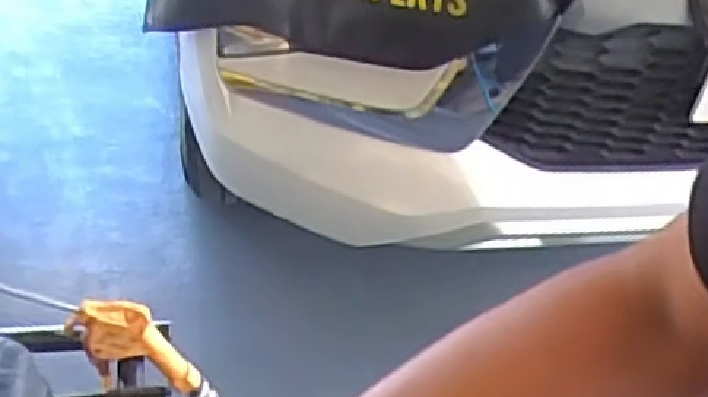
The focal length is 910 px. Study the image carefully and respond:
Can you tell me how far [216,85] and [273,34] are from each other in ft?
0.53

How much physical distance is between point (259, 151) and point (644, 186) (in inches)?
24.07

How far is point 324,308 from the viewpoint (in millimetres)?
1951

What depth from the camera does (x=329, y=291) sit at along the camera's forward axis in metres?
1.93

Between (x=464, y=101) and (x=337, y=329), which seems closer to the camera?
(x=464, y=101)

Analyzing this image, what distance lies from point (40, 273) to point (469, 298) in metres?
0.93

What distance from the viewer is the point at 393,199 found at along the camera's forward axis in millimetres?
1480

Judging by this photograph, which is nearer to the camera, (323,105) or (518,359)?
(518,359)

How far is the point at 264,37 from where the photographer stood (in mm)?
1338

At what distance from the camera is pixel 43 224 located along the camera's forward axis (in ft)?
6.77

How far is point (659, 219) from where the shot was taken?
1.43 meters

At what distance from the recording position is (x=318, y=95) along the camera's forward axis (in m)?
1.35

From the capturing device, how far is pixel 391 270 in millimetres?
1910

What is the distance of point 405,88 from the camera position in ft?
4.17

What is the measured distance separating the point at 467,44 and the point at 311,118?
0.997 ft

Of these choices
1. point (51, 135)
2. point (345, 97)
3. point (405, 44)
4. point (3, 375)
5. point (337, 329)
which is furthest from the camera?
point (51, 135)

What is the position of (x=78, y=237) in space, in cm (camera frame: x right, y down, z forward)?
(-61.5, 8.6, 201.7)

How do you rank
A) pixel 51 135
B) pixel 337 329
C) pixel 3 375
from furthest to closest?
1. pixel 51 135
2. pixel 337 329
3. pixel 3 375

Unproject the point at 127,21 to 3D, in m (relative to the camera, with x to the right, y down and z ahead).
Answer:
(-0.638, -0.500, 2.563)

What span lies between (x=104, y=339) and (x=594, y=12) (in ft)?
2.60

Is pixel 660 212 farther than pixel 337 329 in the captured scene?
No

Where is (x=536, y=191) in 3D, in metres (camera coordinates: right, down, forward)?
(0.278, -0.010, 1.382)

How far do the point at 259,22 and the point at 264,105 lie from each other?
14.7 cm
